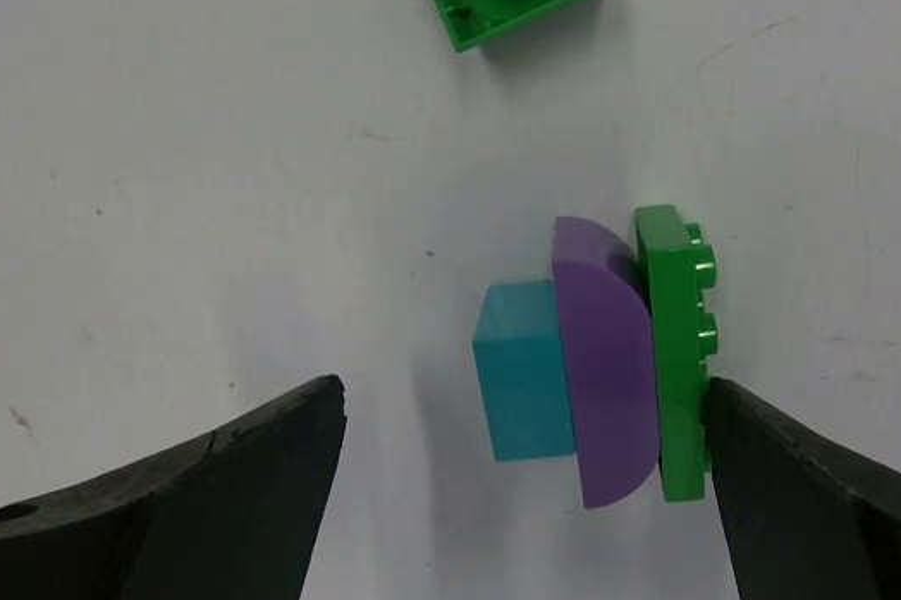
Question: Counting pixel columns from the left edge, does the purple half-round come after the middle column?
A) no
B) yes
Answer: B

Question: Suppose the planner mirrors the frame horizontally. Which side, right or left, holds the purple half-round?
A) right
B) left
Answer: B

